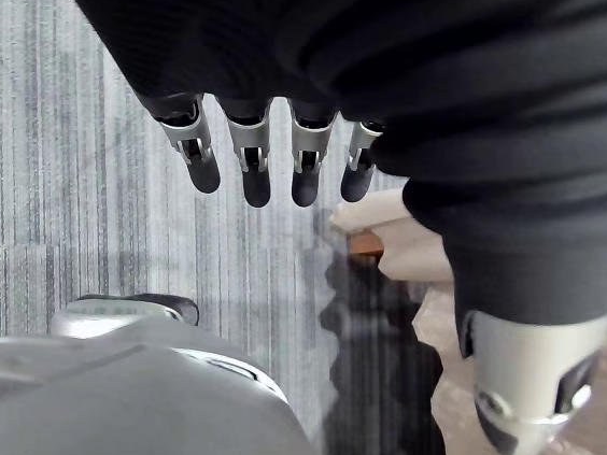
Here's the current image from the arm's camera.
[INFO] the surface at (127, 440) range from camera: 10.8 centimeters
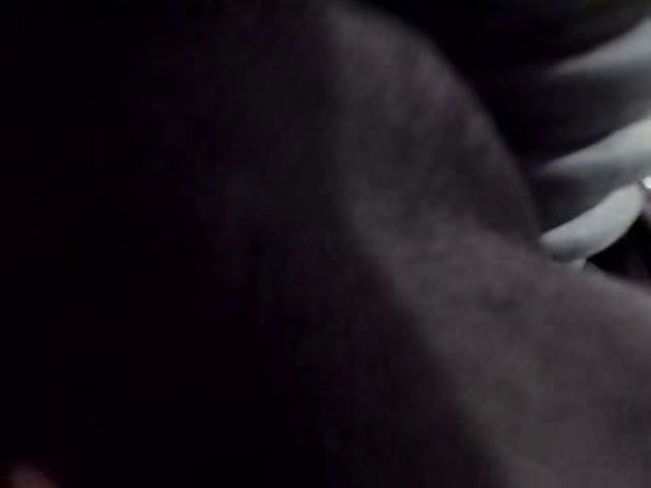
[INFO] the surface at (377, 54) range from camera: 6.8 centimeters
